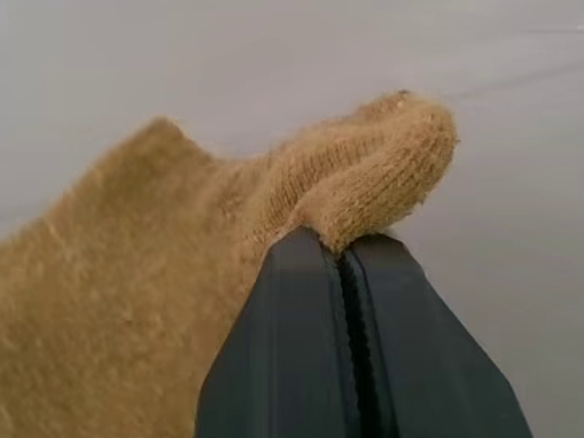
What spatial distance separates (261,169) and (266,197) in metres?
0.01

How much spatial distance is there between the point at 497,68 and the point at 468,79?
0.043 ft

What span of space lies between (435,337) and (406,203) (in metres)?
0.03

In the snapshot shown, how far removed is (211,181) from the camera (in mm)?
127

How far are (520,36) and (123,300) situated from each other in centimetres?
21.3

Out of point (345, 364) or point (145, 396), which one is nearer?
point (345, 364)

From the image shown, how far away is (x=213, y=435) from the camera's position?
2.39 inches

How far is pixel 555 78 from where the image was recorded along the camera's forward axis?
23.8cm

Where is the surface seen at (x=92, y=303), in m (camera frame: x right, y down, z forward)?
(-0.034, 0.015, 0.109)

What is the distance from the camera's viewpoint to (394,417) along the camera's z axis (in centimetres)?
6.2

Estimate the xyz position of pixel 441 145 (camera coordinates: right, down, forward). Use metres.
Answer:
(0.022, -0.011, 0.095)

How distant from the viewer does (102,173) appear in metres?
0.13

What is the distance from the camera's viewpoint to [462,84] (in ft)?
0.79

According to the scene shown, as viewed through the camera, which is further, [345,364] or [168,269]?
[168,269]

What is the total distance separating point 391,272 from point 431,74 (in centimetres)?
18.7

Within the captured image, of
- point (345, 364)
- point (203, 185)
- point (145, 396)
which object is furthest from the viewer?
point (203, 185)

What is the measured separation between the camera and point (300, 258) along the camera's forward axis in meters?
0.08

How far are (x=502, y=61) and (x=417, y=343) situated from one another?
0.21 m

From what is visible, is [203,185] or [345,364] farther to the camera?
[203,185]

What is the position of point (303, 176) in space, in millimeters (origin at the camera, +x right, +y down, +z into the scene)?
(2, -7, 105)

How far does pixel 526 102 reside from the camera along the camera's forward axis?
0.23 metres

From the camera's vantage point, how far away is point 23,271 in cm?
11.2

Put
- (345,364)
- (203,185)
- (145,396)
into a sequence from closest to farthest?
(345,364) < (145,396) < (203,185)
